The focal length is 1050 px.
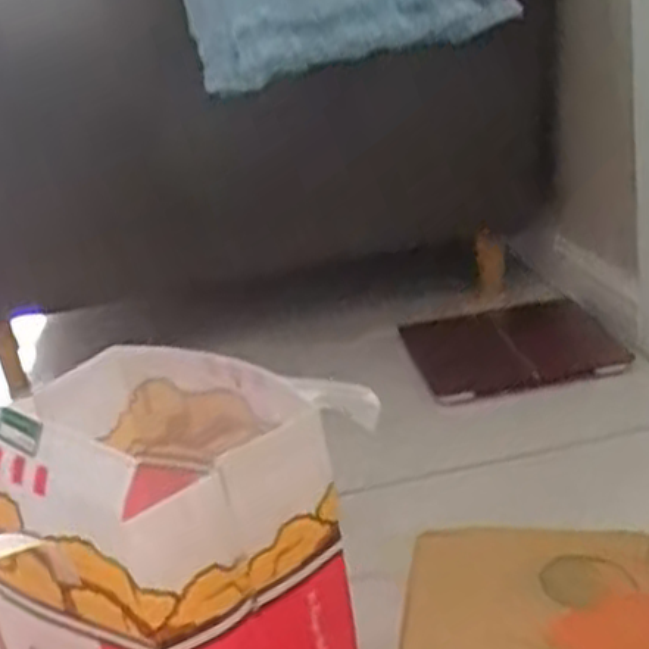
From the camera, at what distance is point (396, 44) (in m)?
1.35

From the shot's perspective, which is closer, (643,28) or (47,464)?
(47,464)

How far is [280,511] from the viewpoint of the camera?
0.69 m

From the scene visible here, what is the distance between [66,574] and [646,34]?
36.70 inches

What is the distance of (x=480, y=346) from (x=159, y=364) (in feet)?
2.88

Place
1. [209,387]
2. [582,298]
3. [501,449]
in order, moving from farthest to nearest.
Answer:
1. [582,298]
2. [501,449]
3. [209,387]

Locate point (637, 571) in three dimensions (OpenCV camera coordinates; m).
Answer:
(0.193, 0.152, 0.632)

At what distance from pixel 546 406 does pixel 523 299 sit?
1.291 ft

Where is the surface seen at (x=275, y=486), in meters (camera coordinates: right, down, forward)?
(-0.032, 0.106, 0.681)

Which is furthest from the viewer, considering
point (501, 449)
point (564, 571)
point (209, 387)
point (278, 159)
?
point (278, 159)

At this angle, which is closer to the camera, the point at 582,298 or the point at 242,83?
the point at 242,83

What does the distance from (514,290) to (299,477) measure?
1.03m

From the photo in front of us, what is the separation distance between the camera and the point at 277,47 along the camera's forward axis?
1.31 meters

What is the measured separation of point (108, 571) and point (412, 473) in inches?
25.98

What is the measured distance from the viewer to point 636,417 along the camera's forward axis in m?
1.22

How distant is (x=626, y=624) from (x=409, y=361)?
1039mm

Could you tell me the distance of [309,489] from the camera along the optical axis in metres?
0.70

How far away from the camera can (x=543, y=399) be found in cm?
132.7

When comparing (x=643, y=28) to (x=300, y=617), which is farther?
(x=643, y=28)

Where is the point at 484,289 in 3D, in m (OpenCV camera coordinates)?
(0.255, -0.056, 1.657)

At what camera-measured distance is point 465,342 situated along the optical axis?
163.0 centimetres

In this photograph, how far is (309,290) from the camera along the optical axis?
167.2cm

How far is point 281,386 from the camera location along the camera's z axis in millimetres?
813
